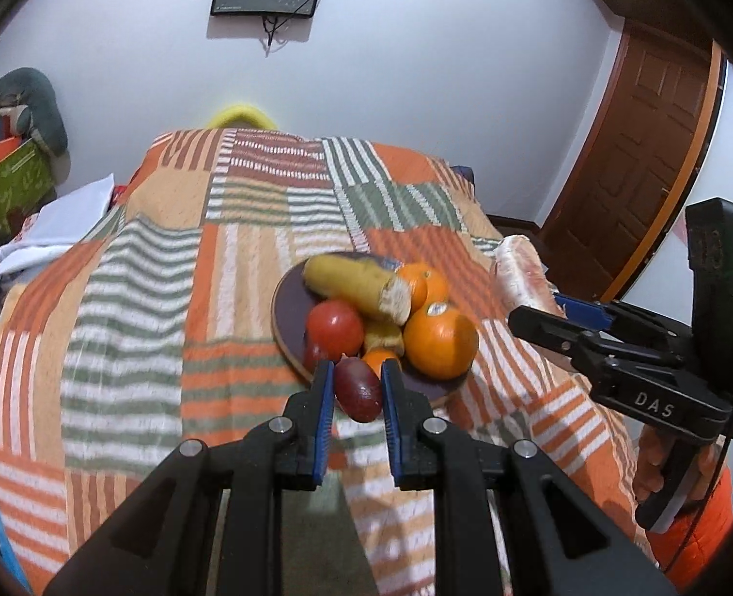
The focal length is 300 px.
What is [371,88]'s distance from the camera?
1.073 meters

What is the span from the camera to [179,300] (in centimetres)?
24.0

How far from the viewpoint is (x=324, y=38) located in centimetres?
84.5

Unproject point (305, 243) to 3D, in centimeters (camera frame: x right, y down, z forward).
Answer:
(-7.7, -6.9, 36.8)

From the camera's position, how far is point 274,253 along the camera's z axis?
0.338 m

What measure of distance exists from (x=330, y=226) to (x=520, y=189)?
74.75 inches

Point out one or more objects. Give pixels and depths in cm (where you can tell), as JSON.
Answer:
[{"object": "small dark red grape-like fruit", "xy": [357, 390], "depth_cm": 11.1}, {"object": "wooden door", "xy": [650, 164]}, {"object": "red tomato", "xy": [335, 326], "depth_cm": 22.2}, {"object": "dark plate", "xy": [282, 303], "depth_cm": 25.4}]

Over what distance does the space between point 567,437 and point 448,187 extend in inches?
18.80

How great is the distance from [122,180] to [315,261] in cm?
135.2

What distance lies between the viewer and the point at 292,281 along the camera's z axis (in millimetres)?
277

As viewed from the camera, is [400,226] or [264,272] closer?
[264,272]

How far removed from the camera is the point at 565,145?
5.119 feet

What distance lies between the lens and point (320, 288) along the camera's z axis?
0.263 meters

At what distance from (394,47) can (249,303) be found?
4.233 ft

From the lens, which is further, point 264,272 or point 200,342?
point 264,272

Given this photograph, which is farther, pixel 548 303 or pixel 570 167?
pixel 570 167

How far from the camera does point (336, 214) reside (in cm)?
42.3

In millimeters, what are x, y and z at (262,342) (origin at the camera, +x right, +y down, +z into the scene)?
(-86, 37, 236)
